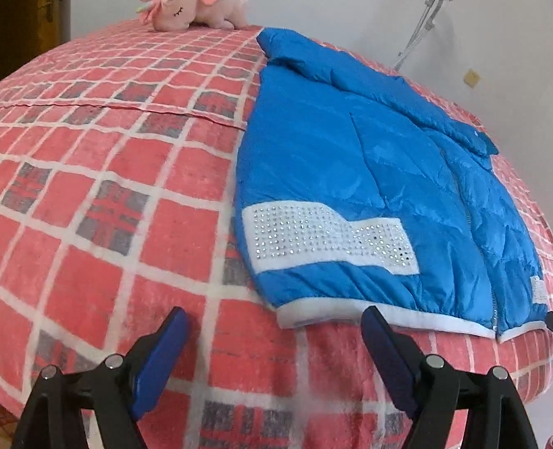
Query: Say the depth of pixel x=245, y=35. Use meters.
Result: 0.484 meters.
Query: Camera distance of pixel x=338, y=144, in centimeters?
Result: 20.3 centimeters.
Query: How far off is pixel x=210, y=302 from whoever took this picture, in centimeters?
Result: 11.8 centimeters.
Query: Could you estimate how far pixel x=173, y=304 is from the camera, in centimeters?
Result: 11.2 centimeters.
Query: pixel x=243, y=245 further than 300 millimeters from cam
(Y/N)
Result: N.
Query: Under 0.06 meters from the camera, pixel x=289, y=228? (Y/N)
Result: N.
